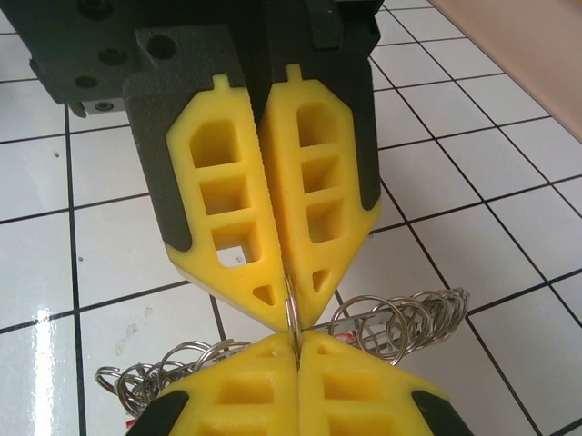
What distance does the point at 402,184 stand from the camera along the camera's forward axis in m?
0.386

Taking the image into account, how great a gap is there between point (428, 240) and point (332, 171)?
286 mm

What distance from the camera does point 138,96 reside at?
74 mm

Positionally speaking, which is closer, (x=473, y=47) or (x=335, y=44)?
(x=335, y=44)

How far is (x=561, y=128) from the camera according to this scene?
1.568 ft

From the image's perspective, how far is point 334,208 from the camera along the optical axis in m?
0.094

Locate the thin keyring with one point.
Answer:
(291, 313)

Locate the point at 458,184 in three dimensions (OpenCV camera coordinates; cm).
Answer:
(18.6, -4.1, 39.6)

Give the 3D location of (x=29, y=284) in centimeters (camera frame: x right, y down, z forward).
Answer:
(-20.4, 4.9, 27.8)

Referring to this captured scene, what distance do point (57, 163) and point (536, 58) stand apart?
65.0 centimetres

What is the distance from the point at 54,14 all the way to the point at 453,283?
1.093 feet

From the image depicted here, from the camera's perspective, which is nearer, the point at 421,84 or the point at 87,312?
the point at 87,312

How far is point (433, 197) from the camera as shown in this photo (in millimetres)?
381

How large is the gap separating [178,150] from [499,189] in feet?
1.358

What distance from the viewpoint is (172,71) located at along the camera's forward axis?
0.253ft

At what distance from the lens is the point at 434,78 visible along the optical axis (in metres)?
0.509

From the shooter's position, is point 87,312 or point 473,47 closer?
point 87,312

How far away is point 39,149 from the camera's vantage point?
35.3 cm
